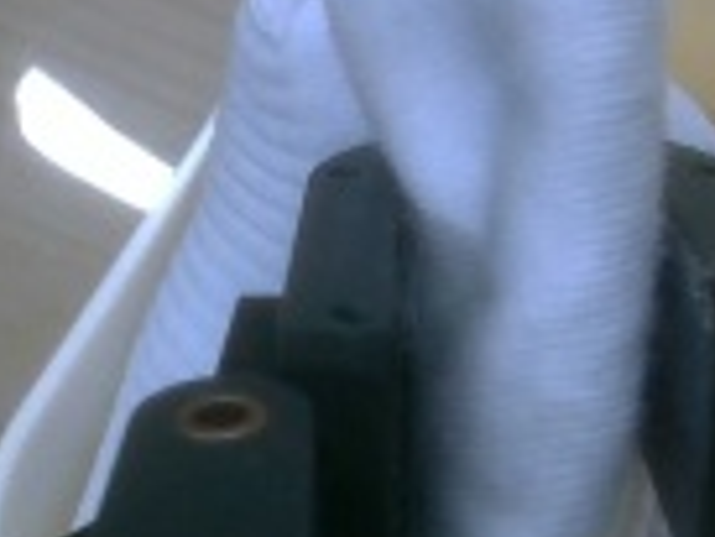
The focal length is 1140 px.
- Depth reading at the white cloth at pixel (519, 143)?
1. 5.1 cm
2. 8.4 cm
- 2.
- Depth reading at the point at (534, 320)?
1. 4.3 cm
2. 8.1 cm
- 2.
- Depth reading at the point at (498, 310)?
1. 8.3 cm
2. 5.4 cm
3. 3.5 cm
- 1.
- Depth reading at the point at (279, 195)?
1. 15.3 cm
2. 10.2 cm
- 2.
